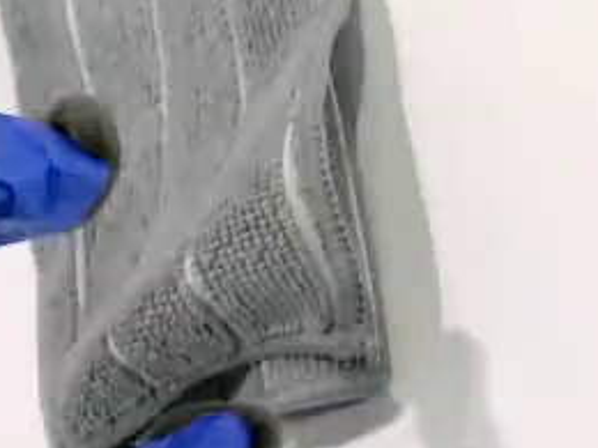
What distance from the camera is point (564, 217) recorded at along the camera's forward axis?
0.627ft

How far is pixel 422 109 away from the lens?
8.48 inches

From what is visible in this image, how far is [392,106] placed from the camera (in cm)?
22.1

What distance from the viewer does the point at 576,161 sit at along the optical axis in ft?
0.625

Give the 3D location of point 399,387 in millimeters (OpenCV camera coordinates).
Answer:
(21, 34, 215)

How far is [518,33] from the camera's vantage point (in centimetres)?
20.1

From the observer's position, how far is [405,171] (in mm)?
217

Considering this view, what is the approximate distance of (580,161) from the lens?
0.190 meters

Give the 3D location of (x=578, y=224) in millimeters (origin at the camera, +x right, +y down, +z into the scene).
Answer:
(51, 0, 189)

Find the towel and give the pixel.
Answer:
[189,51]

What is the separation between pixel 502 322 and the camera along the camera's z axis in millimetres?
199
